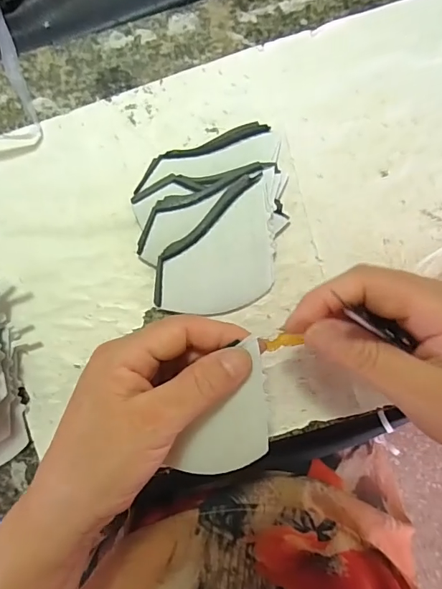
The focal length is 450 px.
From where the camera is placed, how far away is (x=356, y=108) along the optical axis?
0.314m

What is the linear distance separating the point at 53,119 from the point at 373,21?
0.733 ft

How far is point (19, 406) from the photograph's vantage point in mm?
282

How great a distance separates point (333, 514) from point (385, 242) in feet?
0.794

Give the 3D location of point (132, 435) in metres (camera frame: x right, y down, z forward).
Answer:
(-0.042, 0.066, 0.204)

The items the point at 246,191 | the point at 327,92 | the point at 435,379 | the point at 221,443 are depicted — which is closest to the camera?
the point at 435,379

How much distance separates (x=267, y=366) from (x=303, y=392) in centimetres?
2.9

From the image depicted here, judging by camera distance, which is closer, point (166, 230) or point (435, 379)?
point (435, 379)

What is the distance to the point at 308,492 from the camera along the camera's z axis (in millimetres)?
387

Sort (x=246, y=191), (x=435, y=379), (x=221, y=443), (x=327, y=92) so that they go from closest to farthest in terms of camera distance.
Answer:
1. (x=435, y=379)
2. (x=221, y=443)
3. (x=246, y=191)
4. (x=327, y=92)

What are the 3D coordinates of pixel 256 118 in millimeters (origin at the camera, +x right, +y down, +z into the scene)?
(23, -117, 308)

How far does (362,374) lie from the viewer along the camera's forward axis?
209 millimetres

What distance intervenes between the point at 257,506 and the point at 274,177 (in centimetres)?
26.4

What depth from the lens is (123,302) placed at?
0.299 metres

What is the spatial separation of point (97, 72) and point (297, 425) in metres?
0.273

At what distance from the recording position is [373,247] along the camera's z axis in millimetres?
308

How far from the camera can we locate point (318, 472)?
0.410 meters

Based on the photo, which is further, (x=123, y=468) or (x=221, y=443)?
(x=221, y=443)

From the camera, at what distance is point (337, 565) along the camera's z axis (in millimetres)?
336

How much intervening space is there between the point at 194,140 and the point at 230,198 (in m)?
0.053

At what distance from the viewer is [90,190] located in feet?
0.978

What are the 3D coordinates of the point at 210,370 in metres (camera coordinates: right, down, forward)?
(-0.006, 0.039, 0.224)
